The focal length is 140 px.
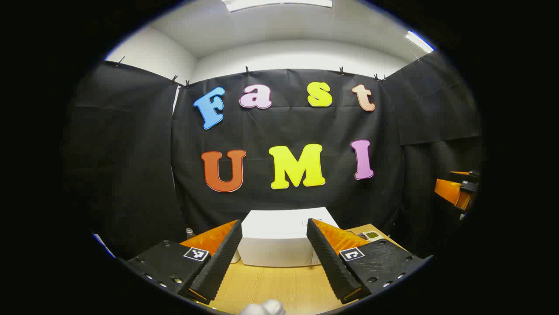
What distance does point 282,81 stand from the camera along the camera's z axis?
860 mm

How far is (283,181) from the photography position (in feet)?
2.735

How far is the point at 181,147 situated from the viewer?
0.782 metres

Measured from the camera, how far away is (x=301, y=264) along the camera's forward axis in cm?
42.0

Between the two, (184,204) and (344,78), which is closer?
(184,204)

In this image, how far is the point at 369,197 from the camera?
796 mm

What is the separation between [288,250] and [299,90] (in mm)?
1027

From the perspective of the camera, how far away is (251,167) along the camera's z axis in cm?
83.1

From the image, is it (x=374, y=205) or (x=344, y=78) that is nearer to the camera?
(x=374, y=205)

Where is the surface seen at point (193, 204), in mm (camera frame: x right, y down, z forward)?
(-586, 352, 793)

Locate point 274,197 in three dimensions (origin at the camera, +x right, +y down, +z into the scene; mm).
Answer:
(-26, 263, 825)

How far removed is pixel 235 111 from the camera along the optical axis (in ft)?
2.776

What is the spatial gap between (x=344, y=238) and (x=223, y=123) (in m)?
0.927

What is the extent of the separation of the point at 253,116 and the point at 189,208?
33.36 inches

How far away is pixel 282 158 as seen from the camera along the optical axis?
2.757ft

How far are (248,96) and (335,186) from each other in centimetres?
89.2

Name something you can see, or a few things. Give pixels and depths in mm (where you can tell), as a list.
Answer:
- wooden table (280, 289)
- white microwave oven (280, 238): 404 mm
